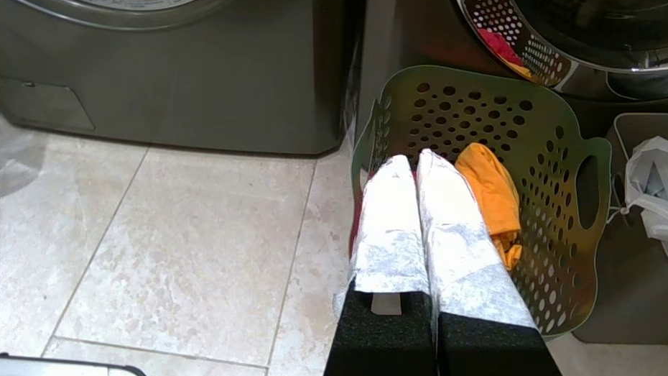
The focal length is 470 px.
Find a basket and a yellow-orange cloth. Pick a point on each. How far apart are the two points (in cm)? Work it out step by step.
Basket: pixel (546, 143), depth ≈ 69.9 cm
Yellow-orange cloth: pixel (489, 192), depth ≈ 73.4 cm
Difference across the image ≈ 10.7 cm
Depth difference = 73.4 - 69.9 = 3.5 cm
Straight-line distance = √(difference across the image² + depth difference²) = √(10.7² + 3.5²) = 11.3 cm
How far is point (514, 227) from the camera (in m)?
0.700
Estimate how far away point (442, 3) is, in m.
0.604
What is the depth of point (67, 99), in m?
0.805
